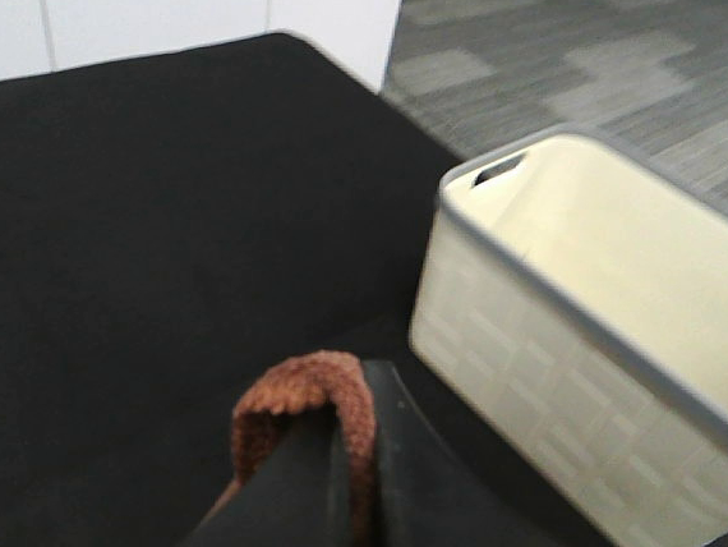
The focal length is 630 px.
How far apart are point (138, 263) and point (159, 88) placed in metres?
0.36

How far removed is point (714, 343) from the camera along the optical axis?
677 mm

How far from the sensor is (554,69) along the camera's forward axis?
106.92 inches

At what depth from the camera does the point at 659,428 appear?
48.4 centimetres

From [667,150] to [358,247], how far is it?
6.773ft

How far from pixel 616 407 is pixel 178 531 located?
1.176 feet

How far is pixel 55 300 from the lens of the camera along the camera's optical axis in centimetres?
63.4

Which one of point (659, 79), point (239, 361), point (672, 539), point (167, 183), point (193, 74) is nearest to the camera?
point (672, 539)

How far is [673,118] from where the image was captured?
259.0 centimetres

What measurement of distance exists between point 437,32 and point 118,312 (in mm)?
2492

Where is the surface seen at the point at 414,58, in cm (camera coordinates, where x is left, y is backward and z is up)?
(-21.0, -259.3, 89.5)

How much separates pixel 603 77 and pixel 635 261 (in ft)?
7.54

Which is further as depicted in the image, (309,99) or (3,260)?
(309,99)

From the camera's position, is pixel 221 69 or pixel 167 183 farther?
pixel 221 69

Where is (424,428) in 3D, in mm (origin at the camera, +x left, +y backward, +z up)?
(-9, -94, -23)

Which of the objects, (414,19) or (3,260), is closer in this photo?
(3,260)

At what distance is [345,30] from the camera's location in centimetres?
122.5

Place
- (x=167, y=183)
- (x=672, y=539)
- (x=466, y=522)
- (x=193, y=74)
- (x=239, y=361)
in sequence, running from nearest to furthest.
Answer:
1. (x=466, y=522)
2. (x=672, y=539)
3. (x=239, y=361)
4. (x=167, y=183)
5. (x=193, y=74)

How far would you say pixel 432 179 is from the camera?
87.9 cm

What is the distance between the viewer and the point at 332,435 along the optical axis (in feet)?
0.30

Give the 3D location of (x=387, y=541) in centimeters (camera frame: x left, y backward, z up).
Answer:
(-0.3, -7.0, -2.9)

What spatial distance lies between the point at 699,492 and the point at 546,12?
3080mm

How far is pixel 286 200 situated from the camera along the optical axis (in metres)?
0.80
